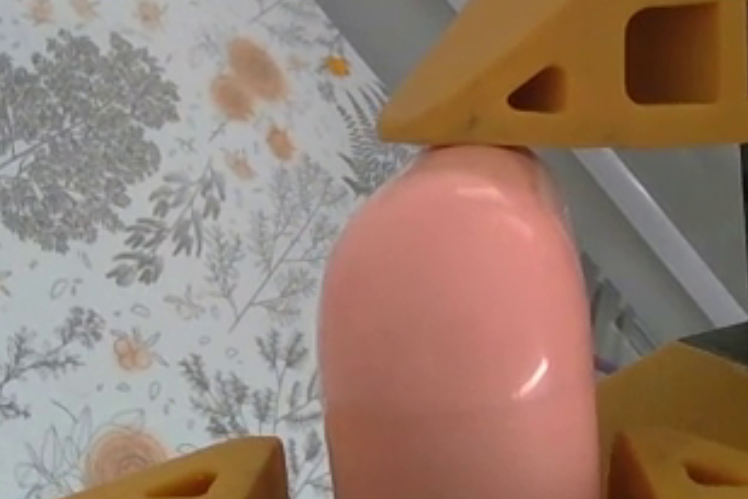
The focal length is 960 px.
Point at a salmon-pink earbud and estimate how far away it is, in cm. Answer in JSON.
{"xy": [453, 335], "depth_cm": 6.9}
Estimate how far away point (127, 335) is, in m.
0.400
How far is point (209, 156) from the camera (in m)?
0.508
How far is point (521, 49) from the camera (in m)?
0.096
